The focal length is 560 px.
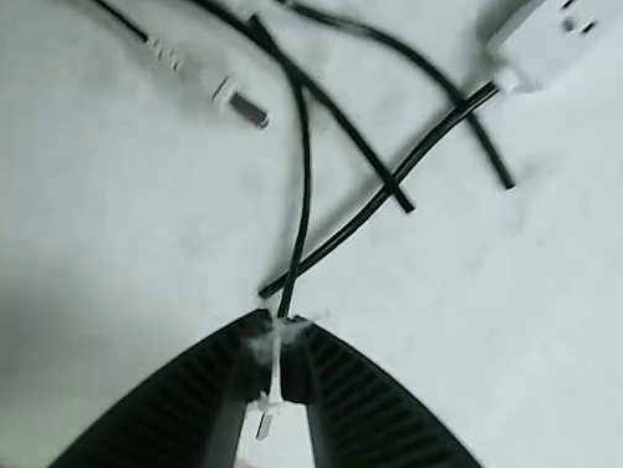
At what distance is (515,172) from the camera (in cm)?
24.2

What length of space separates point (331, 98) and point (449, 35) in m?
0.055

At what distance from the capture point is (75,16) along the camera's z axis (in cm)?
22.2

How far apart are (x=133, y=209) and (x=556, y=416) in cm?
21.1

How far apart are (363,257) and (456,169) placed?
0.054m

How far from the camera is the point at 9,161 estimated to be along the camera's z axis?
225mm

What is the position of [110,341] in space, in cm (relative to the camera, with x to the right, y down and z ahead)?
(-8.6, 4.6, 23.7)

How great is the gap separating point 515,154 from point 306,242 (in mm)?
96

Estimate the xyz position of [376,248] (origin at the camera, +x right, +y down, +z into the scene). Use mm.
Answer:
(28, 6, 241)

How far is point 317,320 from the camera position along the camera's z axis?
24.3cm

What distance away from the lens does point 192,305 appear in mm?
238

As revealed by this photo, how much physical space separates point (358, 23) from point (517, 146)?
84 mm

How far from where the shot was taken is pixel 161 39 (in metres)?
0.225

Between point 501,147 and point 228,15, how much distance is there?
124 mm

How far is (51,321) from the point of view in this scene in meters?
0.234

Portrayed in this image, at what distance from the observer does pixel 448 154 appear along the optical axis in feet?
0.784

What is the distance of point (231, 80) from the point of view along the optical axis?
22.8 cm

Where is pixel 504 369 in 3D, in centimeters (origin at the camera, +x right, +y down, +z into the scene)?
(8.7, 6.1, 25.3)
